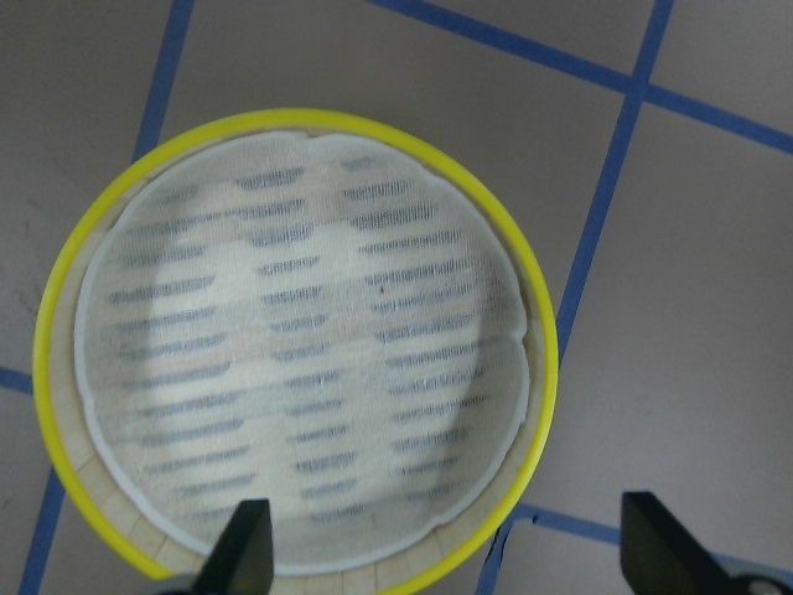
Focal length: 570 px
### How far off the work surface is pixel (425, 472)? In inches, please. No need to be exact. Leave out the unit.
1

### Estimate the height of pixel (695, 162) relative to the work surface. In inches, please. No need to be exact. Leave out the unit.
0

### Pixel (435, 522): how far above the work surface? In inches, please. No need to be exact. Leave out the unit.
1

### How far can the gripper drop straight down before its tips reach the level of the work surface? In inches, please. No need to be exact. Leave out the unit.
6

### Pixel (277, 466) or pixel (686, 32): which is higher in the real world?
pixel (277, 466)

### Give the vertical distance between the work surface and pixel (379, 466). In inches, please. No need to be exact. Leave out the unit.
1

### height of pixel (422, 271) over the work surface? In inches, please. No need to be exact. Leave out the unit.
1

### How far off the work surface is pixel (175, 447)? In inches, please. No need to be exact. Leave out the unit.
1

